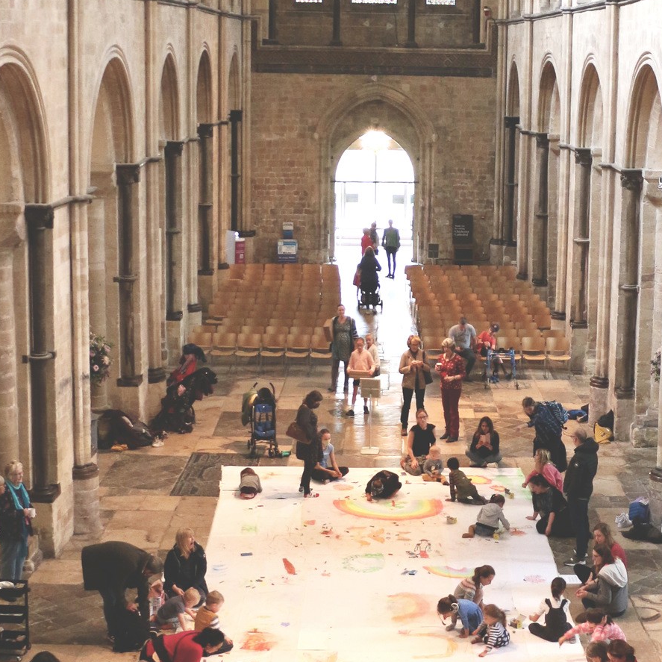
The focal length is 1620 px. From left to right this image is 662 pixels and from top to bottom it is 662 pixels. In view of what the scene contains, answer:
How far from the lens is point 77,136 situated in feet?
56.7

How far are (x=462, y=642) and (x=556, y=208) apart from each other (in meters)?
18.5

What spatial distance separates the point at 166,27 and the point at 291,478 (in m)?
8.17

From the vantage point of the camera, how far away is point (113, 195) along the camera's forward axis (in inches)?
854

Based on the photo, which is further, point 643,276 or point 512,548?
point 643,276

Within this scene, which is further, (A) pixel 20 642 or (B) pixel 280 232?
(B) pixel 280 232

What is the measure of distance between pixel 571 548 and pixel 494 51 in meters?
23.1

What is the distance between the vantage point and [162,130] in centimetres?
2453

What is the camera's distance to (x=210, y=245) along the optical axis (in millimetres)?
31057

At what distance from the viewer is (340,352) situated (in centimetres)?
2385

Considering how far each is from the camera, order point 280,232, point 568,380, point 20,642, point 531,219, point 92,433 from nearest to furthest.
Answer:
point 20,642
point 92,433
point 568,380
point 531,219
point 280,232

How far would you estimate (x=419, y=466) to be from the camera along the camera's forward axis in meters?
19.8

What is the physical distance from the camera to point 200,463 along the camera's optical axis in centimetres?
2041

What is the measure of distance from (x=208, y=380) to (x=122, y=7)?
20.6ft

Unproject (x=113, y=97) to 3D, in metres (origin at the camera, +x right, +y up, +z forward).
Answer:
(-2.84, 3.04, 21.43)

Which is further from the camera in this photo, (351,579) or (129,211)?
(129,211)

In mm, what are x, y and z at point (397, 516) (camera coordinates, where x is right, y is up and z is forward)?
(737, -2055, 17939)

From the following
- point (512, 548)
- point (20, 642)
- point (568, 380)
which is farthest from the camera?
point (568, 380)

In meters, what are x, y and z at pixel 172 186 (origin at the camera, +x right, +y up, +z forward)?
(-2.54, 2.30, 26.23)

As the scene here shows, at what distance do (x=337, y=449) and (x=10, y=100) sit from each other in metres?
7.53

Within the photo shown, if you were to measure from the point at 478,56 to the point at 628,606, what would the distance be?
984 inches

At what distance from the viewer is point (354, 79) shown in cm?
3843

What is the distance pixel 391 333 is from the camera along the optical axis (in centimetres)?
3054
